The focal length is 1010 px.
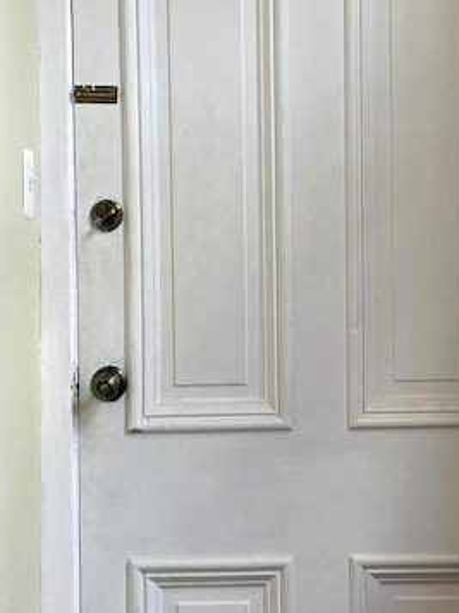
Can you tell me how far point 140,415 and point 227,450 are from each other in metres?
0.17

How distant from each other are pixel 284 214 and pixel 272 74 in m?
0.26

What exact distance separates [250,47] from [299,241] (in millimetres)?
370

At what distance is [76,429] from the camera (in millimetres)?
1907

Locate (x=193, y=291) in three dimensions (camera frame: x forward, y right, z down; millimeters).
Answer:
(1885, -66, -29)

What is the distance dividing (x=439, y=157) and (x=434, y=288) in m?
0.24

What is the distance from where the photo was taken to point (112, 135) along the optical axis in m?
1.88

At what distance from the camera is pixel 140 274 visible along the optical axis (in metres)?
1.89

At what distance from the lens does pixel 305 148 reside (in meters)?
1.85

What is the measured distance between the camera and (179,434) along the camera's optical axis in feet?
6.23

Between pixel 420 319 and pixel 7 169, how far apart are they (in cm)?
78

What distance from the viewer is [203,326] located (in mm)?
1888

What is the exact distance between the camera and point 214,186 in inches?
73.5

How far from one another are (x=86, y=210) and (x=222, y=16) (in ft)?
1.43

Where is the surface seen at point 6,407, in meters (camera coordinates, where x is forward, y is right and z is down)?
(1.65, -0.36, 0.16)

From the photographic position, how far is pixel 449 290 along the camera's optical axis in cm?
186

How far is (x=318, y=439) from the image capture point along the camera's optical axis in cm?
188

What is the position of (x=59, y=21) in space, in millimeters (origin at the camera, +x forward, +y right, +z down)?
(1854, -310, -522)
